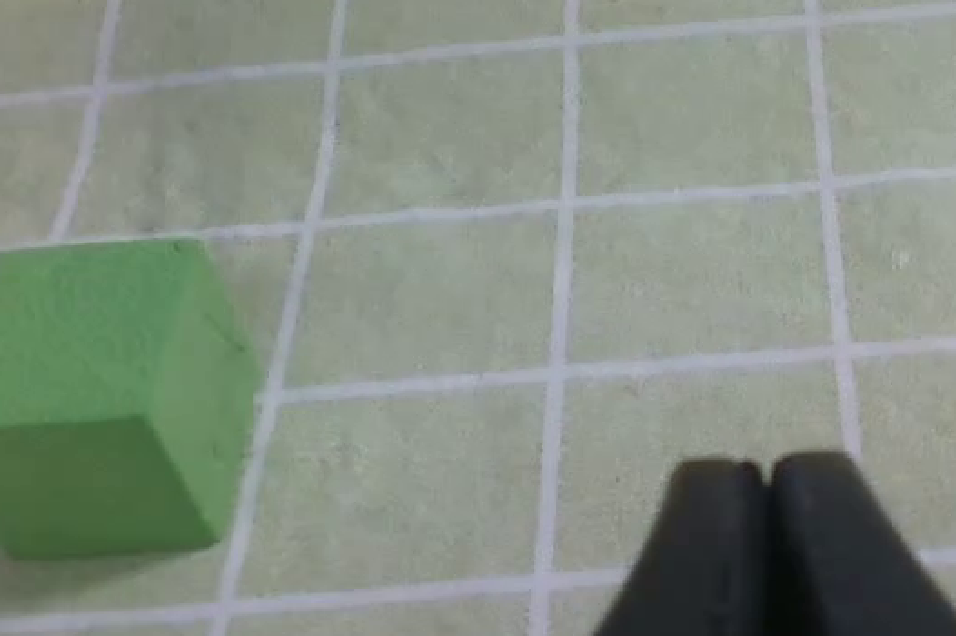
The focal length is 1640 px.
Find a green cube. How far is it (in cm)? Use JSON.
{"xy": [82, 429], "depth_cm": 23.2}
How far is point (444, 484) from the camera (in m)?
0.26
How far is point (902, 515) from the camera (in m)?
0.25
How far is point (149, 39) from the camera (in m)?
0.34
